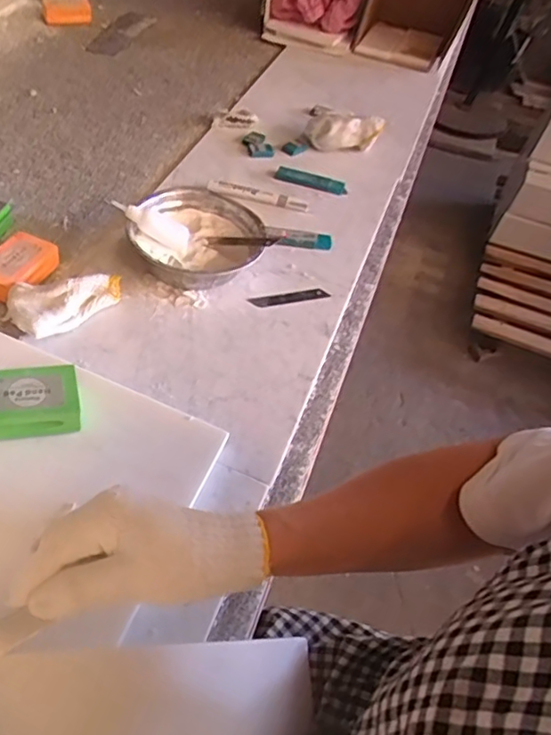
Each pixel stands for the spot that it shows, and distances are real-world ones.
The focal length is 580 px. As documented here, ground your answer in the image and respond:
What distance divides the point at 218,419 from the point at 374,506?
0.224 meters

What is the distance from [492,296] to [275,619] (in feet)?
5.628

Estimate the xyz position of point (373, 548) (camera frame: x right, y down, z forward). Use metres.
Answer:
(0.055, 0.120, 0.392)

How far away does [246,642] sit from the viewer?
446 mm

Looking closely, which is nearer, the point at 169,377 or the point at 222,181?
the point at 169,377

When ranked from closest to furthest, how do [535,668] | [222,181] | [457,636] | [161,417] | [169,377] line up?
[535,668] < [457,636] < [161,417] < [169,377] < [222,181]

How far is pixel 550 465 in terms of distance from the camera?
0.363 metres

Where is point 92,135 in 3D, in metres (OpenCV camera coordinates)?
(-0.305, -0.363, 0.902)

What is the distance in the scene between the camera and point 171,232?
2.275 ft

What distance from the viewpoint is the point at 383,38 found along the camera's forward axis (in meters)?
1.332

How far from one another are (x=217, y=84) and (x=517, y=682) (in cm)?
106.4

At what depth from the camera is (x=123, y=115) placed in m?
0.959

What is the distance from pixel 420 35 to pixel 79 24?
0.702m

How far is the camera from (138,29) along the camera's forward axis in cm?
115.7

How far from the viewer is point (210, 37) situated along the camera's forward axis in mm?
1204

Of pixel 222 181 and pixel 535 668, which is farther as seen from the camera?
pixel 222 181

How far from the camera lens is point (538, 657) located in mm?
252

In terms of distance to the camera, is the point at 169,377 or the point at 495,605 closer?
the point at 495,605

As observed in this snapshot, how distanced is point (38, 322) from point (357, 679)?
0.442 metres

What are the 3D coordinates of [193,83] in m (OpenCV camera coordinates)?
(-0.169, -0.503, 1.073)

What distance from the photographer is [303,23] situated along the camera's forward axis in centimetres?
125.4

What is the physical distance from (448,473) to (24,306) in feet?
1.423

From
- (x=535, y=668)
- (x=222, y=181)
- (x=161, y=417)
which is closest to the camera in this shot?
(x=535, y=668)
